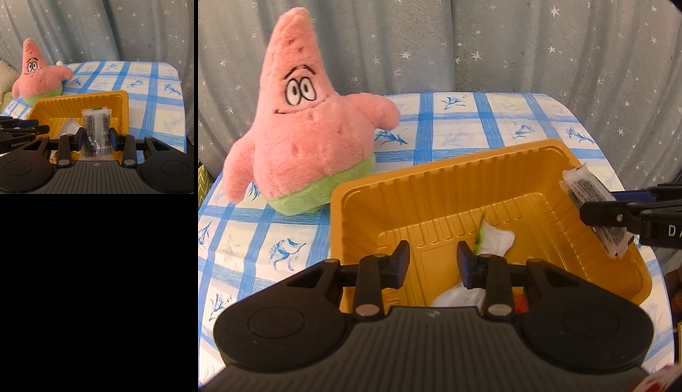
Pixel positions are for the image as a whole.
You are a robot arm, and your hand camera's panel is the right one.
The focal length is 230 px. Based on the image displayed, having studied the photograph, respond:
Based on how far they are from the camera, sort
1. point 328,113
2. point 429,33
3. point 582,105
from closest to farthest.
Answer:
1. point 328,113
2. point 429,33
3. point 582,105

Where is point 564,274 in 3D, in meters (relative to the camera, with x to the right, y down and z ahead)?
(0.053, 0.034, 0.076)

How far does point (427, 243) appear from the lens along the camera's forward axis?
0.806 ft

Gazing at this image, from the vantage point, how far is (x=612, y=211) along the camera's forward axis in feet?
0.405

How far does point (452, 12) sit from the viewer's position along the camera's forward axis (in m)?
0.384

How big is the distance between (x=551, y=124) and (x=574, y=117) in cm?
8.6

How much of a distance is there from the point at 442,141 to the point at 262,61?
522 mm

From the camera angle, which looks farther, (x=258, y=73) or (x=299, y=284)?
(x=258, y=73)

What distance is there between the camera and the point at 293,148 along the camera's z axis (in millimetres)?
187

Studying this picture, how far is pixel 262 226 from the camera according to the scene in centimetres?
26.3

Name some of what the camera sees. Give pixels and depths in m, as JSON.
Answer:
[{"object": "orange tray", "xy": [391, 193], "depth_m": 0.229}, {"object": "green-edged snack packet", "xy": [492, 241], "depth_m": 0.227}]

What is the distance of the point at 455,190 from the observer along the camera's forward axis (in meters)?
0.245

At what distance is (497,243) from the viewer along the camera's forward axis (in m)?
0.228

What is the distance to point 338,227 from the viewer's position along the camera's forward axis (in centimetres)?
18.8

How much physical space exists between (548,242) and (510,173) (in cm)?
9.4

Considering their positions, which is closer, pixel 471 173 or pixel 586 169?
pixel 586 169

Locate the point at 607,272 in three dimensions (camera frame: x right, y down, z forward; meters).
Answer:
(0.185, 0.087, 0.175)

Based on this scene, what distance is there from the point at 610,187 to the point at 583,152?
0.082 metres
